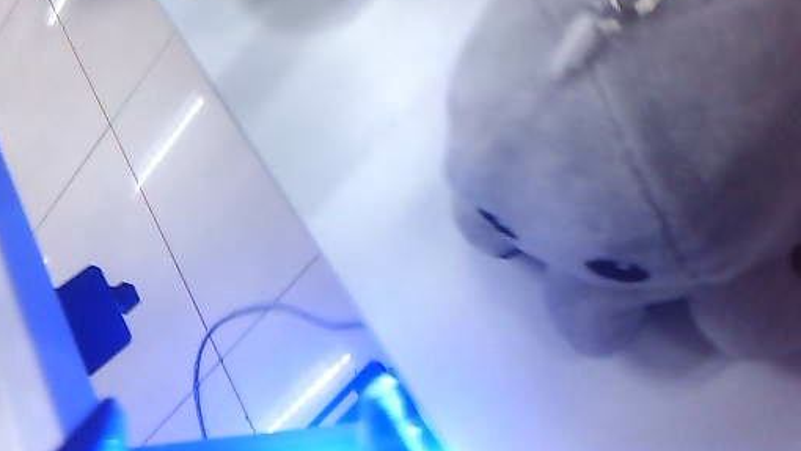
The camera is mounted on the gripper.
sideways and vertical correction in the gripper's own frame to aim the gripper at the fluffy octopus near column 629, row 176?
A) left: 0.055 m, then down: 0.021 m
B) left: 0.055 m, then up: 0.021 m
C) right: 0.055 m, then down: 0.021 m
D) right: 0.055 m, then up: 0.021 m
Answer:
D
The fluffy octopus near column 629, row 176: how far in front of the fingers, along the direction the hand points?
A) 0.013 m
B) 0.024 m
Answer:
B
